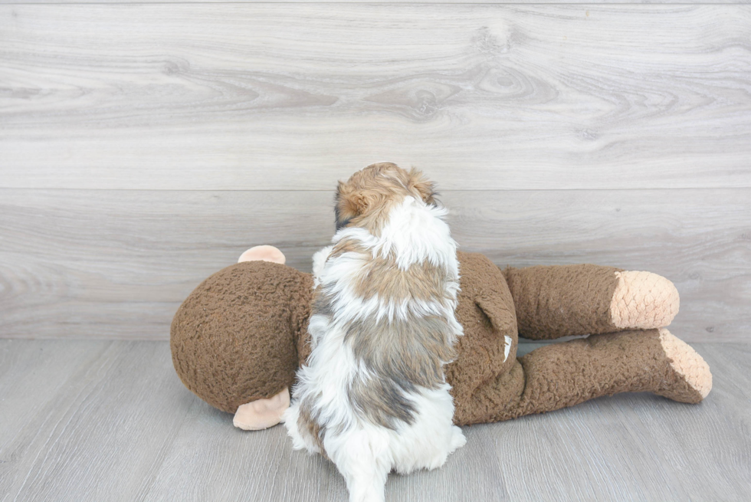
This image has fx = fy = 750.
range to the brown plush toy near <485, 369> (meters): 0.76
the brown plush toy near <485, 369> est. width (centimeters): 17
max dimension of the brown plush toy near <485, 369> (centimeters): 55
